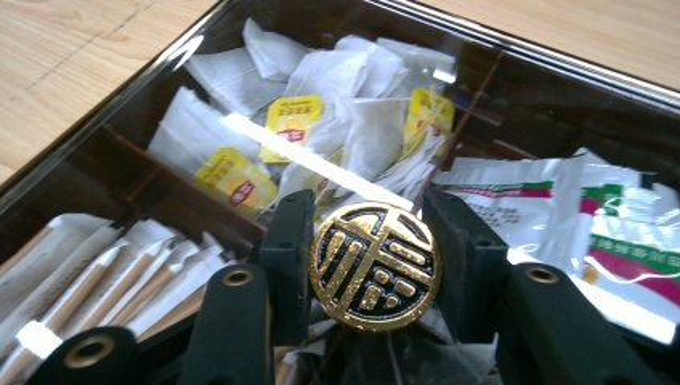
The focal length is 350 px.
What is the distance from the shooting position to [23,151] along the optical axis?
20.3 centimetres

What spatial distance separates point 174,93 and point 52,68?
146 mm

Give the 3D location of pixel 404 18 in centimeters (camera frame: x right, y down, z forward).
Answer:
(3.3, -8.6, 17.1)

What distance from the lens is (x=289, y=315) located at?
0.074m

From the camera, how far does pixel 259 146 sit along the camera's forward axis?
0.157m

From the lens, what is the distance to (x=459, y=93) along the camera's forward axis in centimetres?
18.2

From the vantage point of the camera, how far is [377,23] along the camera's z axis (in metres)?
0.179

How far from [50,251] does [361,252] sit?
4.60 inches

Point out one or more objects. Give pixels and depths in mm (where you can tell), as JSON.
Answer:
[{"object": "clear lid", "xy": [241, 127]}, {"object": "round gold-and-black knob", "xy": [374, 267], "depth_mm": 85}]

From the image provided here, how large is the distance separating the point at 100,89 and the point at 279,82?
0.136 m

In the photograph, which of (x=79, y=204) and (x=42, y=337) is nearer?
(x=42, y=337)

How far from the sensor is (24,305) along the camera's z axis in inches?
4.74

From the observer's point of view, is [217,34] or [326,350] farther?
[217,34]

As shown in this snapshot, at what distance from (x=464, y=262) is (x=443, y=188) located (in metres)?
0.104

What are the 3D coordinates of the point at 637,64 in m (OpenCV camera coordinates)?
(0.203, -0.087, 0.235)

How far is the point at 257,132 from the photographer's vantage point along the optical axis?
0.159m

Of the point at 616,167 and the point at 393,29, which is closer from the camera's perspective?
the point at 616,167

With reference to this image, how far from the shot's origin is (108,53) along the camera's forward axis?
0.783ft
